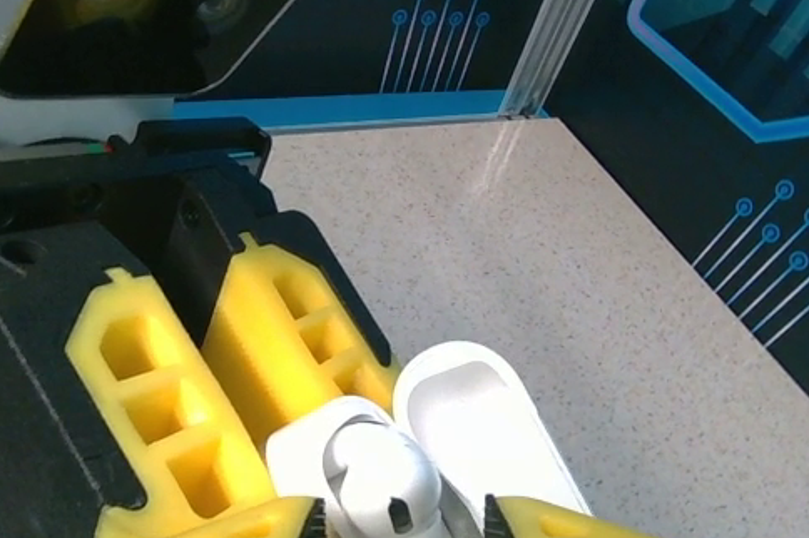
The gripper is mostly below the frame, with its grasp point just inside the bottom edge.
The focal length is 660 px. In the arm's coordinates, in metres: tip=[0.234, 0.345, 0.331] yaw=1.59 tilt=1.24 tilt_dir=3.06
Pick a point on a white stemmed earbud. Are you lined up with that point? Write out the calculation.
White stemmed earbud: at (388, 483)
Spot straight below the gripper: (403, 528)
Error right in the image ≈ -0.003 m
Error up in the image ≈ 0.004 m
Image right, in the arm's axes = (cos(yaw), sin(yaw)) = (cos(1.59), sin(1.59)) = (-0.019, 1.000)
Image up, in the arm's axes = (-sin(yaw), cos(yaw)) = (-1.000, -0.019)
Move = error right × image right + error up × image up = -0.003 × (-0.019, 1.000) + 0.004 × (-1.000, -0.019) = (-0.004, -0.003) m
Target = tip + move = (0.234, 0.345) + (-0.004, -0.003) = (0.230, 0.342) m
Length of the move = √((-0.004)² + (-0.003)²) = 0.005 m
Lined up (within 0.02 m)? 0.005 < 0.02, so yes
